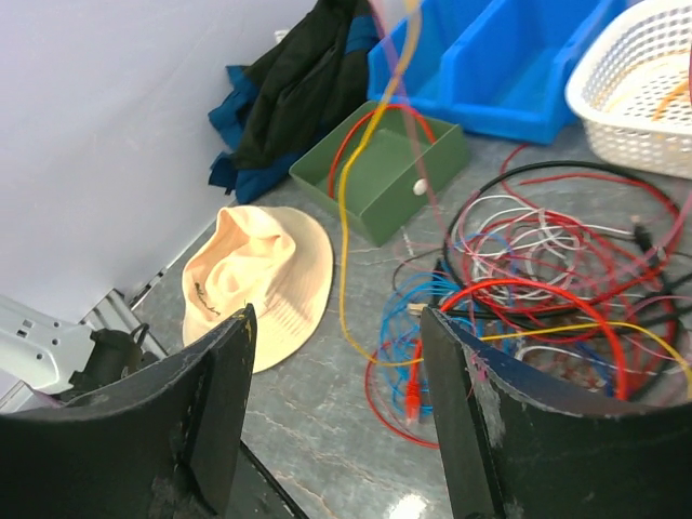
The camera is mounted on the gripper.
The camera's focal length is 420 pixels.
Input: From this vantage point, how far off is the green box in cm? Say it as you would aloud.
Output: fifty-four centimetres
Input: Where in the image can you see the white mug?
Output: no white mug in view
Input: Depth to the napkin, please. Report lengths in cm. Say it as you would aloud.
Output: not visible
